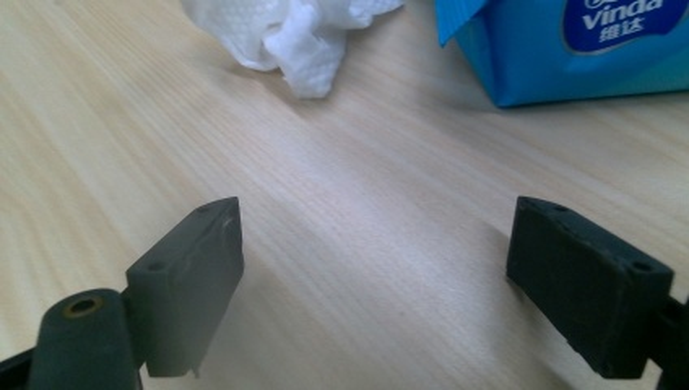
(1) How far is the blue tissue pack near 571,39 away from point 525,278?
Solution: roughly 74 millimetres
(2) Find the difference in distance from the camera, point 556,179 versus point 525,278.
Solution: roughly 26 millimetres
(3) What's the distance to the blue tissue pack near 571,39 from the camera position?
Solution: roughly 105 millimetres
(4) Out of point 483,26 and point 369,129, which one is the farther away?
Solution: point 369,129
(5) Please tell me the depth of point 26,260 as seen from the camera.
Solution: roughly 119 millimetres
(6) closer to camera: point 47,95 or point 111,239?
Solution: point 111,239
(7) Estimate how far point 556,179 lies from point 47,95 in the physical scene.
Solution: roughly 211 millimetres
